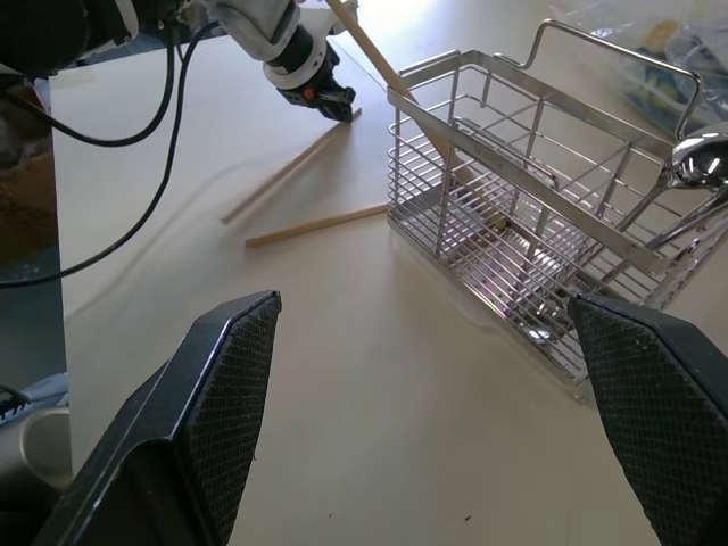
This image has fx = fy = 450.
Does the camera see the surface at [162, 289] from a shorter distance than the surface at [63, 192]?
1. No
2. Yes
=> 2
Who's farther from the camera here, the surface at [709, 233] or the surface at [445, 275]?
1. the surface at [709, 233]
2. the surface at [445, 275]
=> 2
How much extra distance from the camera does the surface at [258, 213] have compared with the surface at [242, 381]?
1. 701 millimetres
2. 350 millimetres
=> 2
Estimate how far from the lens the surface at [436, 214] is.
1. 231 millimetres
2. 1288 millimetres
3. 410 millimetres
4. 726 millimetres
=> 3
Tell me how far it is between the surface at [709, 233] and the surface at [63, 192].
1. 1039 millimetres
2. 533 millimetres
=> 2
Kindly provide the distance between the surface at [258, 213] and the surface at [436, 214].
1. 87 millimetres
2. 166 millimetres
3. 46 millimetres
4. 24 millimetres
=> 2
